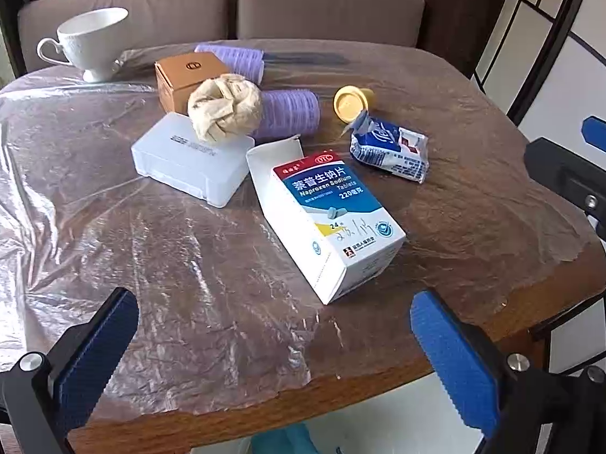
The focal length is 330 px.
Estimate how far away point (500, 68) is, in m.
1.14
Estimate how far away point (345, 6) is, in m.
1.24
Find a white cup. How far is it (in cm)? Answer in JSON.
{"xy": [93, 42], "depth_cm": 27.0}
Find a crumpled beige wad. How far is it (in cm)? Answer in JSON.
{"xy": [224, 109], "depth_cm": 20.7}
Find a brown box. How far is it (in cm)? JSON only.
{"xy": [189, 80], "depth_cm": 24.1}
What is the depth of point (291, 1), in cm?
119.2
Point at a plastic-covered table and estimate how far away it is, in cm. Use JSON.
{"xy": [114, 256], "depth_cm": 18.6}
